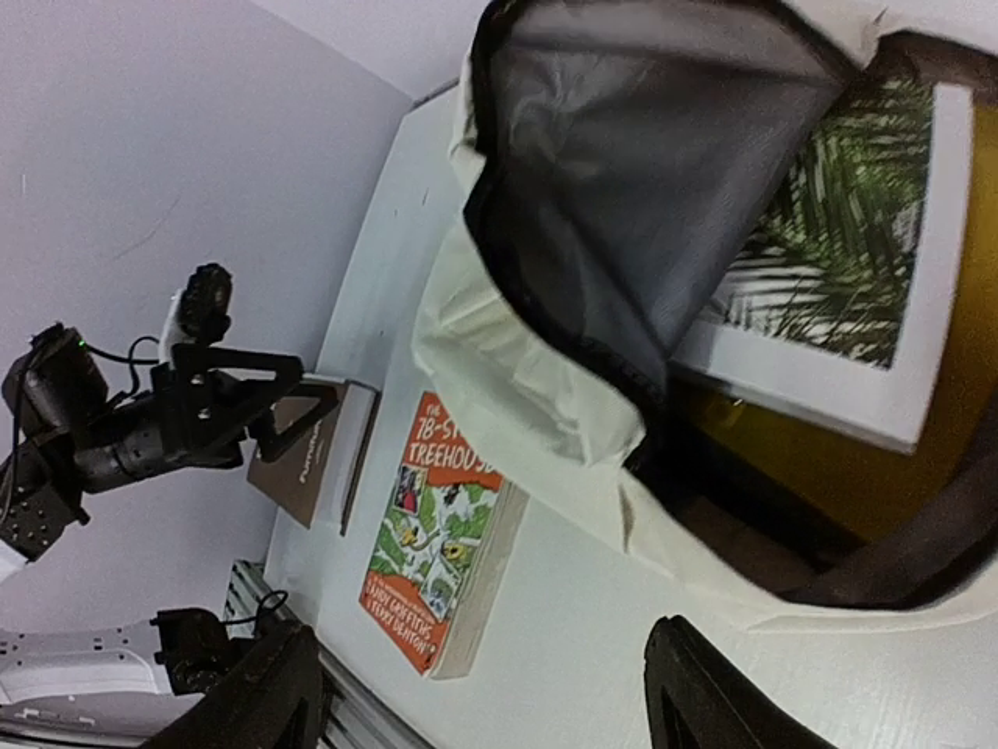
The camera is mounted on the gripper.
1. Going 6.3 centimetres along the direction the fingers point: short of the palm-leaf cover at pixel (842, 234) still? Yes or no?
Yes
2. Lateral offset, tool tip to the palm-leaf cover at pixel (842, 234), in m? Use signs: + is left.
-0.150
